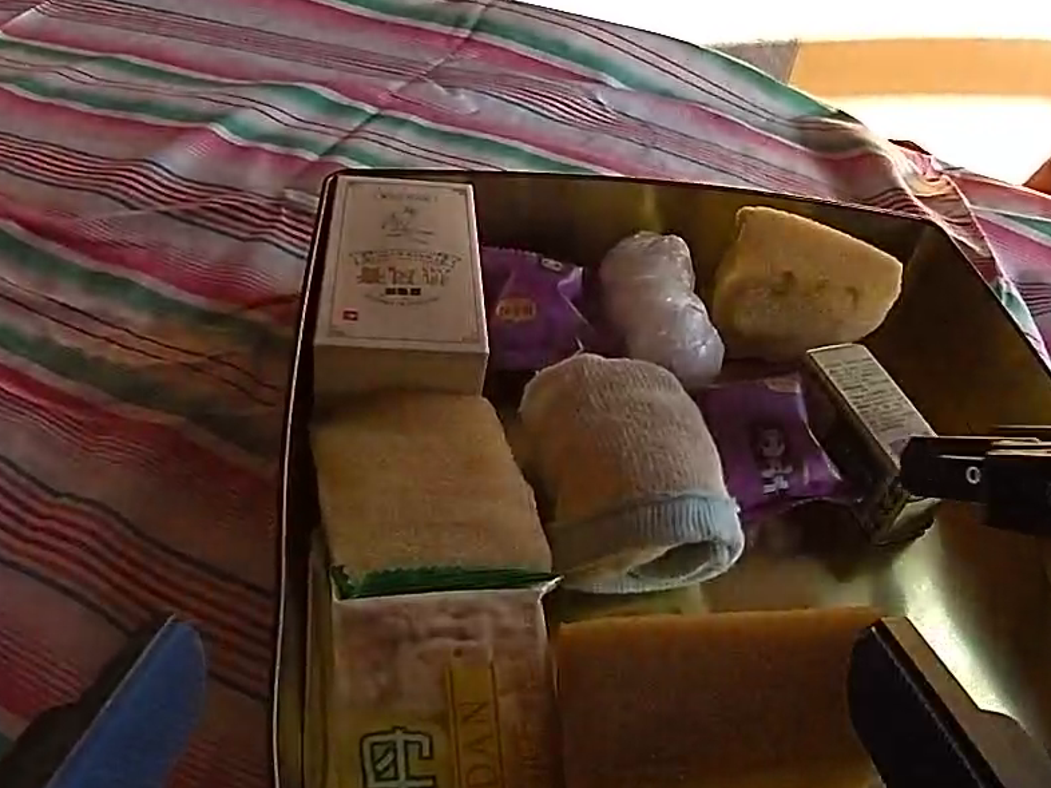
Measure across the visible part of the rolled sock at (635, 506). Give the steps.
True size ≈ 7.6 cm
Endpoints: (582, 353), (664, 591)
Size in the image = √((664 − 582)² + (591 − 353)²) = 252 px
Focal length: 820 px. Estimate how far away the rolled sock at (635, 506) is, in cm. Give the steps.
Distance from the camera = focal length × true size / size in the image = 820 × 7.6 / 252 = 24.7 cm
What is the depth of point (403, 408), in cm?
23.5
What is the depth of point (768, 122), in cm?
50.8
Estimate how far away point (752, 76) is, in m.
0.52
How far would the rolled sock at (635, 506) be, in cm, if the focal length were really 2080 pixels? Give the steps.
Distance from the camera = focal length × true size / size in the image = 2080 × 7.6 / 252 = 62.7 cm
